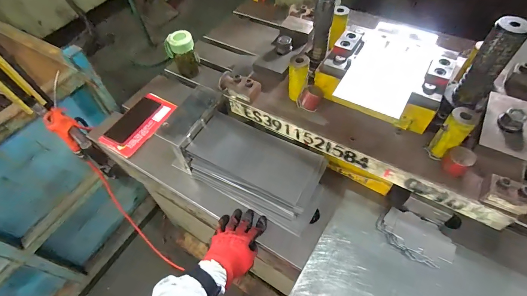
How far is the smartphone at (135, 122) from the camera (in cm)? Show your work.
Edges: (112, 140), (153, 100)
Actual span across the line of sight: about 15.5 cm
Span in pixels = sqrt((153 - 112)^2 + (140 - 100)^2) = 57 px
Focal length: about 290 px
Distance from the camera = focal length * actual span / span in pixels = 290 * 15.5 / 57 = 78.9 cm
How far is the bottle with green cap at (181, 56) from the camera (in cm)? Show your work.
Edges: (175, 31), (190, 78)
Actual span across the line of sight: about 14.7 cm
Span in pixels = sqrt((190 - 175)^2 + (78 - 31)^2) = 49 px
Distance from the camera = focal length * actual span / span in pixels = 290 * 14.7 / 49 = 87.0 cm
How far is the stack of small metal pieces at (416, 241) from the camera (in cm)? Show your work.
Edges: (377, 220), (454, 259)
Actual span across the line of sight: about 16.5 cm
Span in pixels = sqrt((454 - 377)^2 + (259 - 220)^2) = 86 px
Distance from the camera = focal length * actual span / span in pixels = 290 * 16.5 / 86 = 55.6 cm
